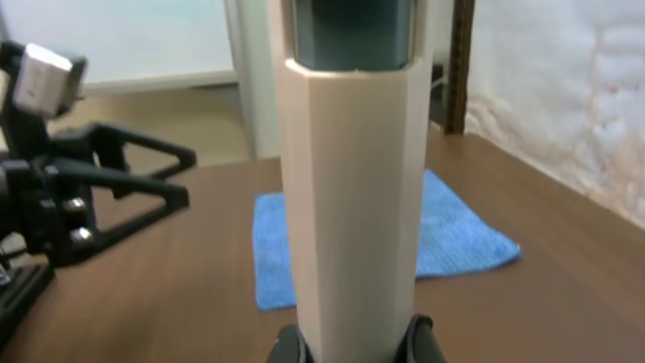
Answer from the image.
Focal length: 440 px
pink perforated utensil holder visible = no
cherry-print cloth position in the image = not visible
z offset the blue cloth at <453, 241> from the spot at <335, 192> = 0.47m
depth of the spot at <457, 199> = 0.64m
